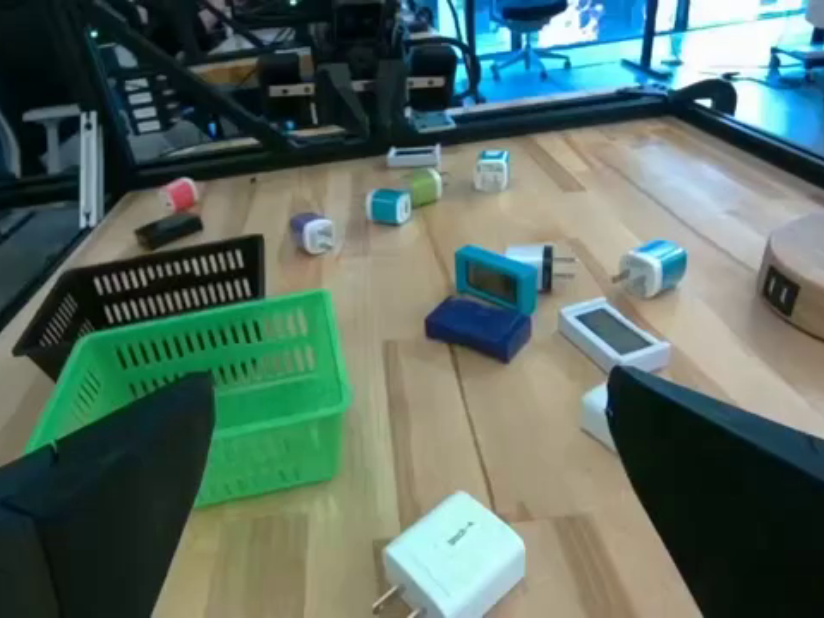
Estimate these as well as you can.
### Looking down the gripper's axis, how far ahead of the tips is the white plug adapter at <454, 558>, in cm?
7.1 cm

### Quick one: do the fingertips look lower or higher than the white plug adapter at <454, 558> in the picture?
higher

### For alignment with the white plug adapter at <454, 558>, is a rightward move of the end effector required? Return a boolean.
true

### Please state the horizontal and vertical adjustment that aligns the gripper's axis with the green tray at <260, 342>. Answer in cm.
7.9 cm left, then 8.8 cm down

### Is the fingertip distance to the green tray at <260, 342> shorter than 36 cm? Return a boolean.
true

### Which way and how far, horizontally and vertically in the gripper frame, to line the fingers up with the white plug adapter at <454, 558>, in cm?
2.2 cm right, then 11.0 cm down

